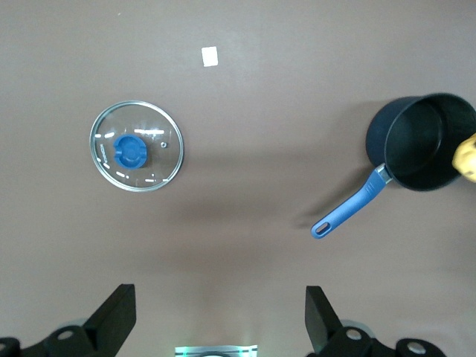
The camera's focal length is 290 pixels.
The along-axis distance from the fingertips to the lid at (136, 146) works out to 13 inches.
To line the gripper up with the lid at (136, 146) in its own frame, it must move 4 inches up.
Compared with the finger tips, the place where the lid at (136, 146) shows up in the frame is higher.
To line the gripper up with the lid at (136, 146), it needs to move 7 inches to the left.
